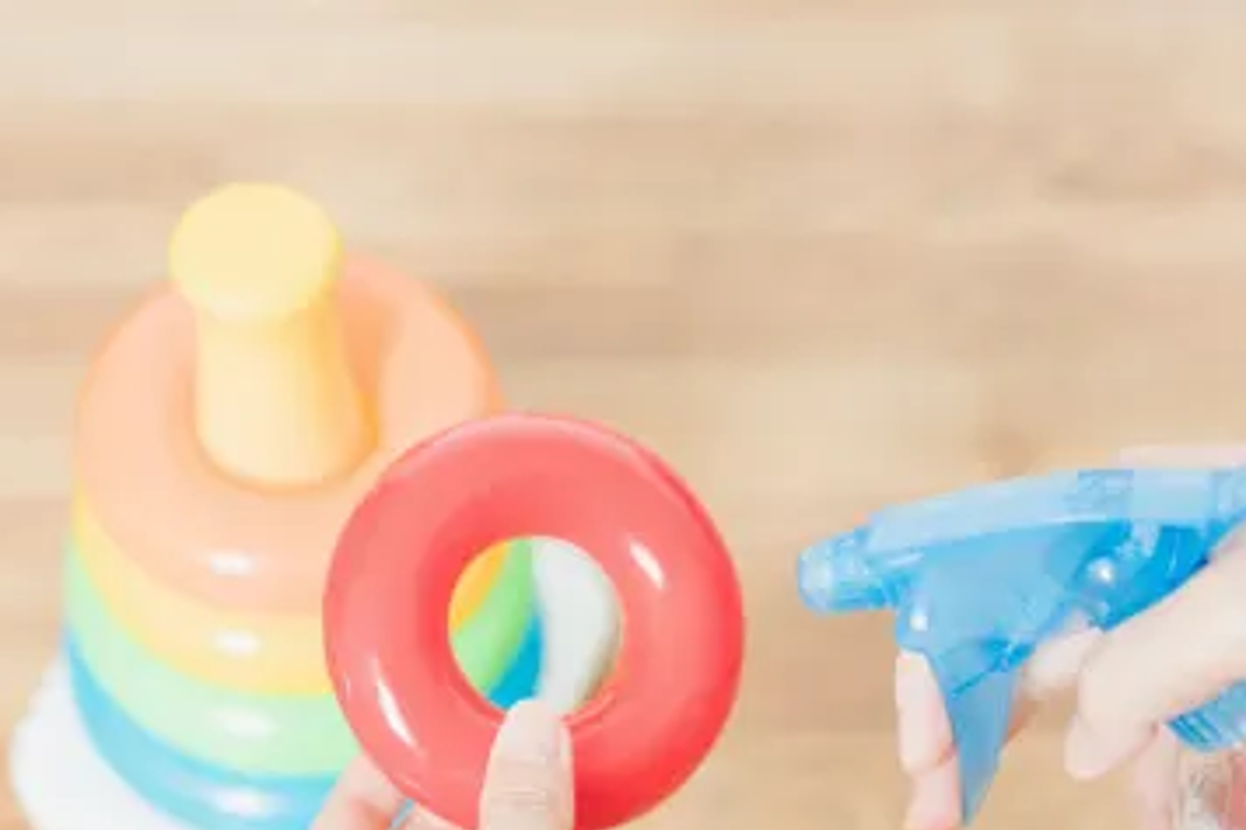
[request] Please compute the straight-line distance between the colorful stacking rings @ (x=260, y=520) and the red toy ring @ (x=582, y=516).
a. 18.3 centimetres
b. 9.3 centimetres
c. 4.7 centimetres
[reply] b
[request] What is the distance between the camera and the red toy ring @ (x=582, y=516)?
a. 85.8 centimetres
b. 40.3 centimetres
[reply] a
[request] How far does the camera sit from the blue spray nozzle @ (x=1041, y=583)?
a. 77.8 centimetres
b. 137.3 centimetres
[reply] a
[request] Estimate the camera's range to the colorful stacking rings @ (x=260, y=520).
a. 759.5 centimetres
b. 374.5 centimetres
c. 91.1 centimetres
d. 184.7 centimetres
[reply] c
